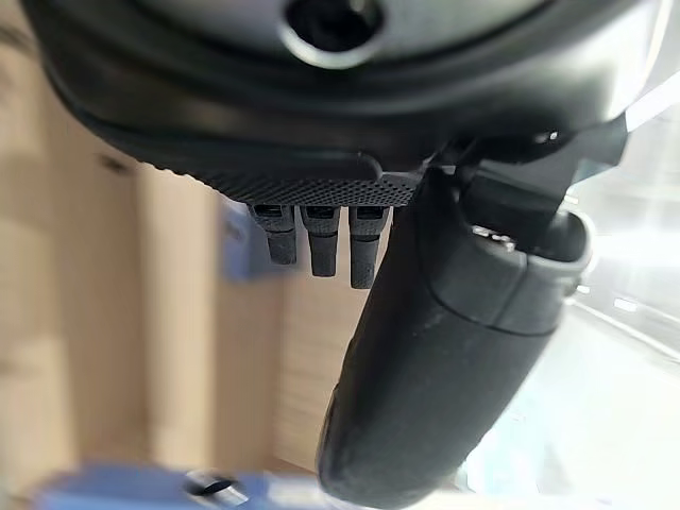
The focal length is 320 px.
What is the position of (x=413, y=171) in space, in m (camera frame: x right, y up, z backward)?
(0.011, 0.019, -0.063)

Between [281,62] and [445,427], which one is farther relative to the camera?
[445,427]

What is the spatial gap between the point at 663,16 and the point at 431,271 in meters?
0.048

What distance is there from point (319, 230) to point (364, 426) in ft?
0.328

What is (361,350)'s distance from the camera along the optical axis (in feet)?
0.253

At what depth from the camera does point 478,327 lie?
0.058 meters

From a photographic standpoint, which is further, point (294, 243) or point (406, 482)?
point (294, 243)

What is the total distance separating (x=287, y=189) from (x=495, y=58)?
5.5cm

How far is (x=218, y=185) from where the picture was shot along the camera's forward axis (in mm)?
79

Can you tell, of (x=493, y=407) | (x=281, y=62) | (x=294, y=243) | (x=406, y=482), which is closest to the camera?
(x=281, y=62)

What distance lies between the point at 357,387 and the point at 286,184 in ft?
0.175

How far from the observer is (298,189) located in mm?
84

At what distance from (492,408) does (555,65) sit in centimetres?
6.2

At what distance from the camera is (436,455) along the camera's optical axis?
0.080 metres

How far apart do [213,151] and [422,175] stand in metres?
0.038

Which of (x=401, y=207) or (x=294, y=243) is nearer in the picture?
(x=401, y=207)

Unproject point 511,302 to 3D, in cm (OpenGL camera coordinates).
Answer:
(2.6, -0.6, -5.4)

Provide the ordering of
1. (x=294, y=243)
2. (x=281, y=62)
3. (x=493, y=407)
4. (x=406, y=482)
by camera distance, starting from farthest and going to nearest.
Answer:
(x=294, y=243) → (x=406, y=482) → (x=493, y=407) → (x=281, y=62)

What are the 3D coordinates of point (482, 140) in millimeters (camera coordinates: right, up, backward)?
(21, 21, -53)

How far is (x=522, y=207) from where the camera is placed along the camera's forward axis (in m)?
0.055

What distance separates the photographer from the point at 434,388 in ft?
0.223

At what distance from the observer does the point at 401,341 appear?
0.065 m

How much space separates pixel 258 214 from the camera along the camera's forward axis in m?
0.132
